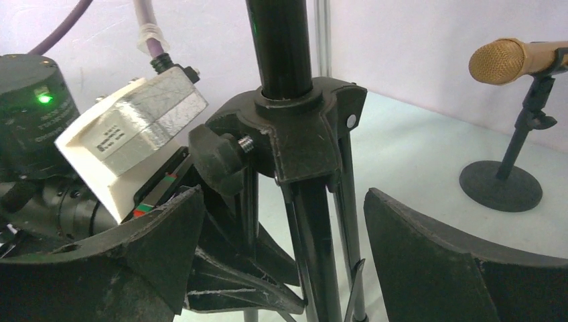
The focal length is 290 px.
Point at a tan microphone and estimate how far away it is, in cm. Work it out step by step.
Pixel: (510, 58)
Endpoints: (512, 38), (524, 74)
Size in pixels = √((524 - 512)² + (74 - 38)²) = 38 px
Physical size ≈ 4.1 cm
Depth = focal length × physical size / size in pixels = 290 × 4.1 / 38 = 31.3 cm
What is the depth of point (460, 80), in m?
0.615
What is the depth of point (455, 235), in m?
0.087
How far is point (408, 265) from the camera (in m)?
0.096
